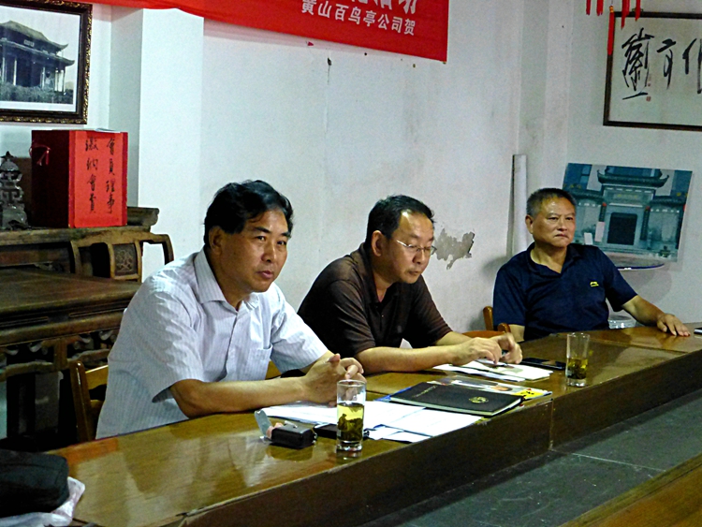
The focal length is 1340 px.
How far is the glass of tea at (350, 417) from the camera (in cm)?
265.1
